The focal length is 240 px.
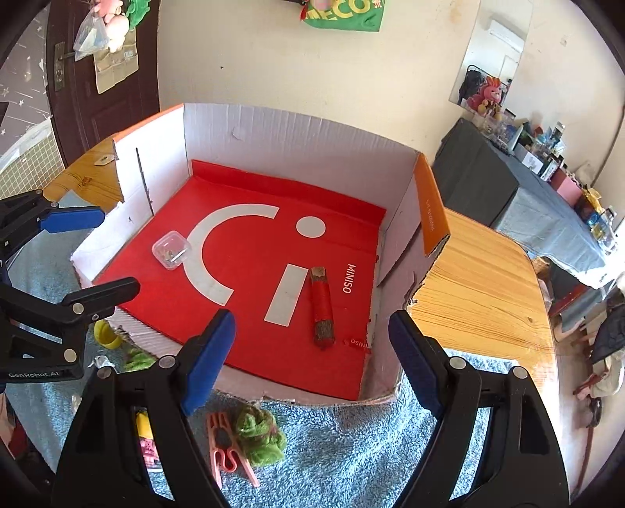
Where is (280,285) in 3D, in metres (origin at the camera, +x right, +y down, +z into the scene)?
(-0.027, 0.032, 0.210)

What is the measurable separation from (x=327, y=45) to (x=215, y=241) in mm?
1125

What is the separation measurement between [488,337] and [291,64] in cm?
128.5

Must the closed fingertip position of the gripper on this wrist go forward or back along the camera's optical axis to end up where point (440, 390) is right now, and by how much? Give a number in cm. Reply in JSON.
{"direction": "back", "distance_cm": 7.1}

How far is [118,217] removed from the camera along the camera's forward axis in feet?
0.611

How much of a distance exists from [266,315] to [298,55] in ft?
3.993

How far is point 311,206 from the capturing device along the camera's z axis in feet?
0.918

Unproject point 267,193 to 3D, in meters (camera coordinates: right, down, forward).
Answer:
(-0.051, -0.067, 0.282)

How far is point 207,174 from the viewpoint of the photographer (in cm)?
28.1

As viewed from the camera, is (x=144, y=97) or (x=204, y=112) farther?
(x=144, y=97)

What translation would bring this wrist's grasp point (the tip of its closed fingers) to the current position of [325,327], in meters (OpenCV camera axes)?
(0.010, 0.021, 0.041)

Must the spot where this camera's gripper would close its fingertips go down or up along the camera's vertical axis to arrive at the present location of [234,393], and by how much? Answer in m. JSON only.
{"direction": "down", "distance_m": 0.041}

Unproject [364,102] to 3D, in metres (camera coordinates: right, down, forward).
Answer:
(0.266, -0.722, 1.015)

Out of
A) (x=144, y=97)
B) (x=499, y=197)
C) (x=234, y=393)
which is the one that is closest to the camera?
(x=234, y=393)

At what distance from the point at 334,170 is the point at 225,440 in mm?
262

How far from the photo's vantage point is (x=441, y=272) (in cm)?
26.0

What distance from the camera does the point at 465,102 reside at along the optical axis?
0.840 m

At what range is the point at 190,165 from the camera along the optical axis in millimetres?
278

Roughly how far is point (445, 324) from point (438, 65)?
45.79 inches

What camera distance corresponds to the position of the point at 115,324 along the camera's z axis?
4.78 inches

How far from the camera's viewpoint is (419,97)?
91.2 centimetres

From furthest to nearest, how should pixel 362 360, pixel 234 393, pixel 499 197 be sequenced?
pixel 499 197 → pixel 362 360 → pixel 234 393

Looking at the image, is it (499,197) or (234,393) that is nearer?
(234,393)

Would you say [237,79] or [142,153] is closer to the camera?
[142,153]

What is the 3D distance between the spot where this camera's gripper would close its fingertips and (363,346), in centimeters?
7.2

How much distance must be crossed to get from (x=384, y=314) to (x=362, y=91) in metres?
1.151

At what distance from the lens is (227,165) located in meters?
0.271
